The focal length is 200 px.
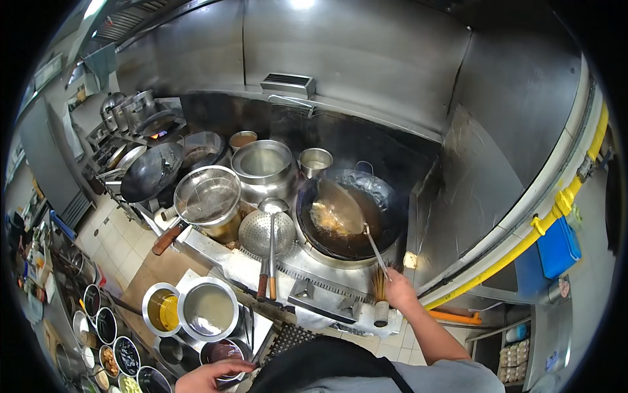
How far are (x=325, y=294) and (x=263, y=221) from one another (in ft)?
1.380

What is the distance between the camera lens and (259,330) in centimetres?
77.1

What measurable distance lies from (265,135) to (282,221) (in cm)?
54.4

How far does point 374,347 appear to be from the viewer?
1.108 metres

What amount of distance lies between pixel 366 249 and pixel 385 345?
97.0 centimetres

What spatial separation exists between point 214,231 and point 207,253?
95 millimetres

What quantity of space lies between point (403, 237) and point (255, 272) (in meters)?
0.647

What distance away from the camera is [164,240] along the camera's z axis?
19.71 inches

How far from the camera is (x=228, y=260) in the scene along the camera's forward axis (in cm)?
69.9

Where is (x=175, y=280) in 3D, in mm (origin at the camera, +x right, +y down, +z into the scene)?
(-1093, 594, 1220)

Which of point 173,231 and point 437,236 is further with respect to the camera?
point 437,236

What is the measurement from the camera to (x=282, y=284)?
0.679 m

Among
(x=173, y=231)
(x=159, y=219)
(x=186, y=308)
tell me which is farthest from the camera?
(x=159, y=219)

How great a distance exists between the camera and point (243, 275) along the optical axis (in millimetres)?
680

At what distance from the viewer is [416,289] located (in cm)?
65.9

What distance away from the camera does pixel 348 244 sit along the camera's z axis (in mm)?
754

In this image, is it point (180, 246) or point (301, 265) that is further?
point (180, 246)

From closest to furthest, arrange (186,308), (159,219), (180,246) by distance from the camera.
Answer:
(186,308), (159,219), (180,246)

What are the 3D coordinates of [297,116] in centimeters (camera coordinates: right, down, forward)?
(-8.9, -45.2, 96.8)

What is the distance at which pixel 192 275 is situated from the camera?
2.960 ft

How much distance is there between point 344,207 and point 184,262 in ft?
4.557

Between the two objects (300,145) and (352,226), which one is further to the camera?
(300,145)

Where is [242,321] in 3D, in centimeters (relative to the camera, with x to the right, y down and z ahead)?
(-33.1, 54.2, 77.5)
